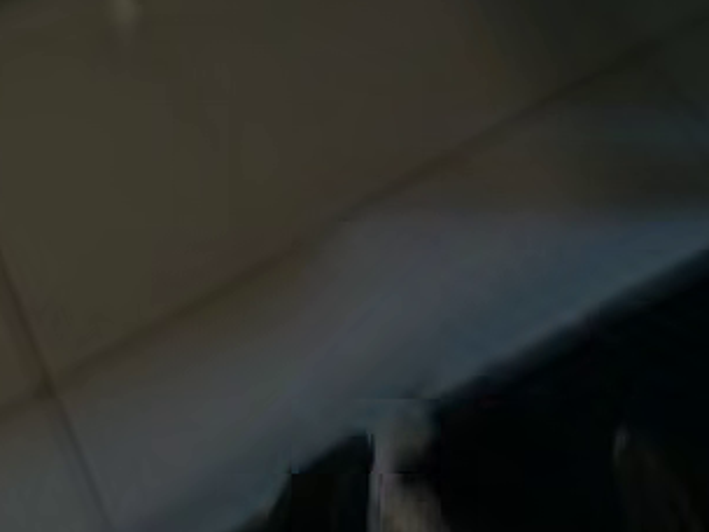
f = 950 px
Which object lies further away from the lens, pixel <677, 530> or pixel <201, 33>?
pixel <201, 33>

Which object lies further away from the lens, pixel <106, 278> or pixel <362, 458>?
pixel <106, 278>

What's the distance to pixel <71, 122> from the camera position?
884 millimeters

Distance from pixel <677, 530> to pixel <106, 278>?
777 millimeters

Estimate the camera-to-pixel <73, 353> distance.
807 millimeters

